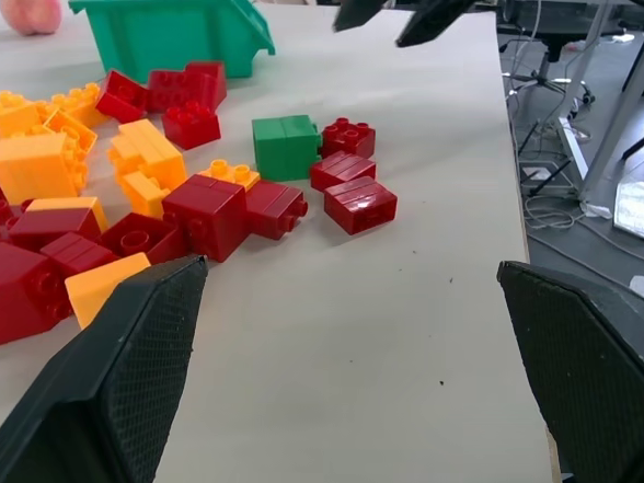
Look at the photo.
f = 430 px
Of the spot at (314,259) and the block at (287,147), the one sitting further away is the block at (287,147).
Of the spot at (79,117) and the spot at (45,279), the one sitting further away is the spot at (79,117).
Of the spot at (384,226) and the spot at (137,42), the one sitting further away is the spot at (137,42).
